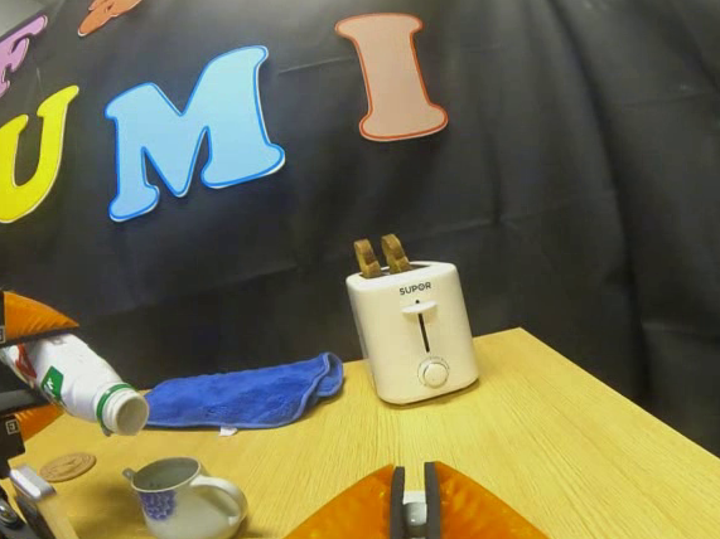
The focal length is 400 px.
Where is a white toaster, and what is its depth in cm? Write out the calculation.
Pixel: (415, 329)
Endpoints: (361, 343), (467, 319)
Size in the image = sqrt((467 - 361)^2 + (343 - 319)^2) = 109 px
Physical size ≈ 12.4 cm
Depth = focal length * physical size / size in the image = 400 * 12.4 / 109 = 45.5 cm
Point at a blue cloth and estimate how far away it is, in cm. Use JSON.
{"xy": [242, 394], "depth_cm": 47.7}
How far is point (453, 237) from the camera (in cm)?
70.6
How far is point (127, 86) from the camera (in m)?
0.576
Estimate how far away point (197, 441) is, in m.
0.416
